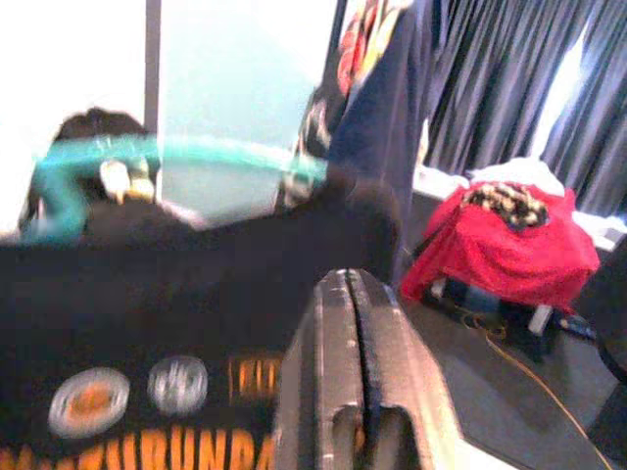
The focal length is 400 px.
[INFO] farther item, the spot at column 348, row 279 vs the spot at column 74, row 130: The spot at column 74, row 130.
